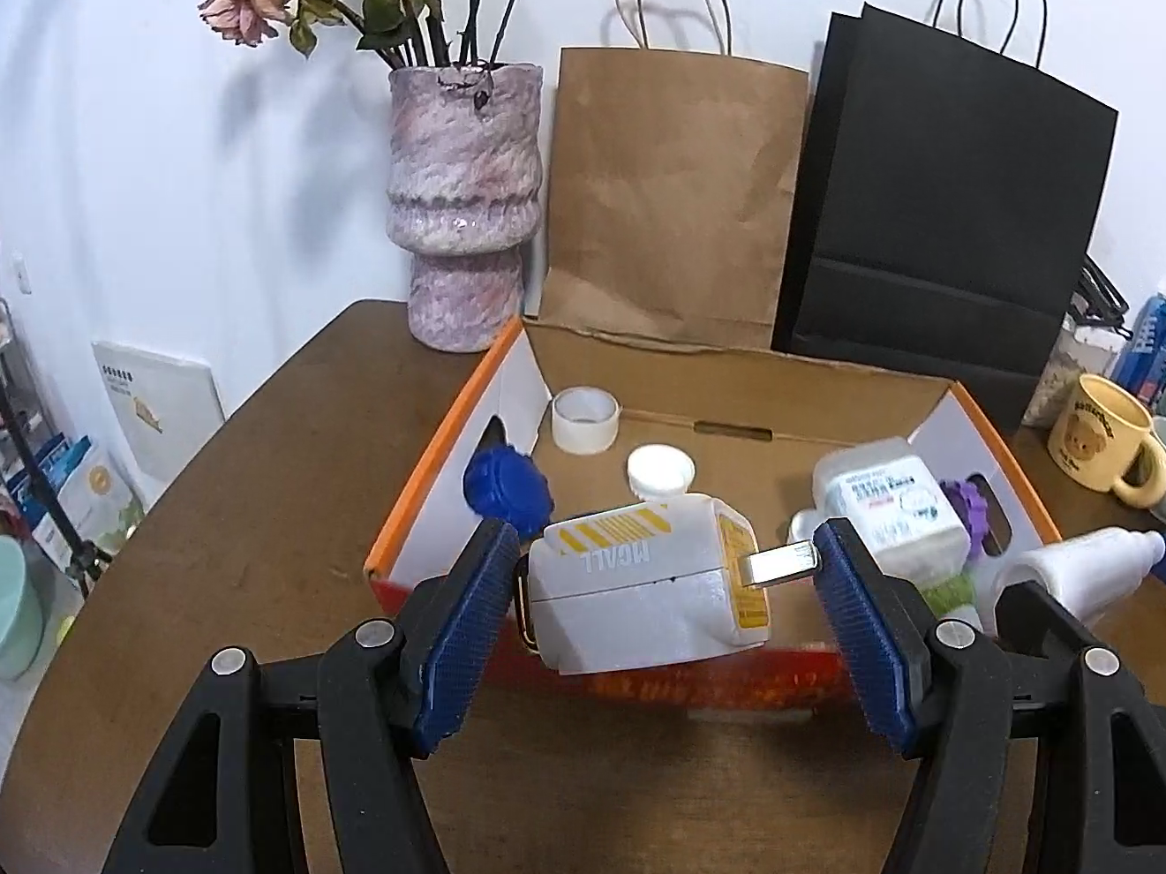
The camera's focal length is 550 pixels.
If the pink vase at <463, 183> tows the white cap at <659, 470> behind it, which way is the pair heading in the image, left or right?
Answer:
Left
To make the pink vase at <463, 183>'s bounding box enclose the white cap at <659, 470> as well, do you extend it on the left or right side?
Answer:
Right
